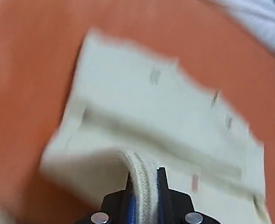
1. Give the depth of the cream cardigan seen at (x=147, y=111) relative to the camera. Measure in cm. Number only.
37.9
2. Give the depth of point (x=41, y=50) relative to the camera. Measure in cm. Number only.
33.6
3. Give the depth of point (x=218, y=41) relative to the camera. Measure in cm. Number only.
80.6
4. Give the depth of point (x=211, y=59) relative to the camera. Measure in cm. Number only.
68.2
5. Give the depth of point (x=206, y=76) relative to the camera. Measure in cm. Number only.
60.8
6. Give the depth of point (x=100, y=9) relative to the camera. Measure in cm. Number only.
48.2
